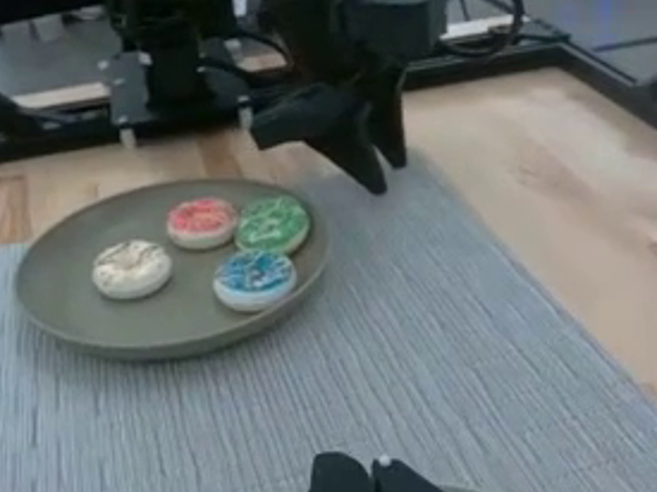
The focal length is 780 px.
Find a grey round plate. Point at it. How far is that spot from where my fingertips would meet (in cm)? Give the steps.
Where the fingertips would meet: pixel (369, 485), depth ≈ 10.9 cm
Grey round plate: pixel (166, 326), depth ≈ 45.6 cm
Forward = object depth - fingertip depth = 45.6 - 10.9 = 34.7 cm
Right of the fingertips ≈ -8.6 cm
Down from the fingertips ≈ -3.4 cm
Straight-line distance = √(forward² + right² + down²) = √(34.7² + (-8.6)² + (-3.4)²) = 35.9 cm
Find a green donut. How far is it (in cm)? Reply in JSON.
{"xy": [273, 220], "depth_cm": 51.9}
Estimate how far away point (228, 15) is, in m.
0.67
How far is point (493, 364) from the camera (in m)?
0.41
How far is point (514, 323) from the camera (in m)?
0.43
